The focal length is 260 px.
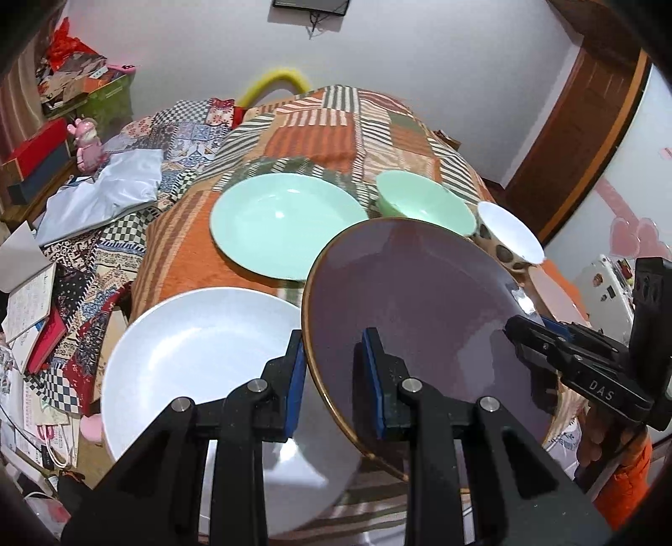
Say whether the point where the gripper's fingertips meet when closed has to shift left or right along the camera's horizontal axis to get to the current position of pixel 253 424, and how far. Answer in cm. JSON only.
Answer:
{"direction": "left", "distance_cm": 2.4}

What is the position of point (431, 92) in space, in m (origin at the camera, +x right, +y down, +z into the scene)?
(0.650, -1.220, 1.365)

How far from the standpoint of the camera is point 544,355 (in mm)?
131

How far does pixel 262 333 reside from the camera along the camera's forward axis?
199mm

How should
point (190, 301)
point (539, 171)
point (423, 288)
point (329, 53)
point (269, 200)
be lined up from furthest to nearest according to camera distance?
point (539, 171), point (329, 53), point (269, 200), point (190, 301), point (423, 288)

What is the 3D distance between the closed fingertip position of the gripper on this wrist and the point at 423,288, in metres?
0.073

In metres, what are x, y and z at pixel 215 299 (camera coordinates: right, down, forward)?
(-0.101, 0.023, 0.198)

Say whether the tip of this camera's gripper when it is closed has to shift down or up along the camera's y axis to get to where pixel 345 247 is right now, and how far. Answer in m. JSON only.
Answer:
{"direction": "up", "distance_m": 0.049}

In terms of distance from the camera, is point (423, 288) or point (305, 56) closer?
point (423, 288)

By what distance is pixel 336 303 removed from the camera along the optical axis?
0.133m

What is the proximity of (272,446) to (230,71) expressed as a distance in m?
1.692

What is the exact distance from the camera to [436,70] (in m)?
1.220

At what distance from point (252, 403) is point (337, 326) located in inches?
2.47

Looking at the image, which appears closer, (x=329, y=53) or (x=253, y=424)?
(x=253, y=424)

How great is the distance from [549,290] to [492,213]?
172 millimetres

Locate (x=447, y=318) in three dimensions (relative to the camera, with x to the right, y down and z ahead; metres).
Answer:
(0.074, 0.031, 0.160)

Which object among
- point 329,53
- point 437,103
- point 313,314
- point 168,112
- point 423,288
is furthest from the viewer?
point 437,103

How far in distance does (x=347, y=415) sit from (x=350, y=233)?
0.107 metres

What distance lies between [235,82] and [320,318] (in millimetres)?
1643

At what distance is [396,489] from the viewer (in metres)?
0.129

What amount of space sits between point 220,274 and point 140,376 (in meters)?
0.122

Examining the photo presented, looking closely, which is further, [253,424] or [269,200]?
[269,200]

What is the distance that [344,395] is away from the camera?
0.101m

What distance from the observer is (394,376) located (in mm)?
84

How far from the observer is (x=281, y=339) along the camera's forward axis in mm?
199

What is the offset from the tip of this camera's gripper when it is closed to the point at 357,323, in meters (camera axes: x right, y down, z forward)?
(0.011, -0.008, 0.001)

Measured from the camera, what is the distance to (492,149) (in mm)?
1787
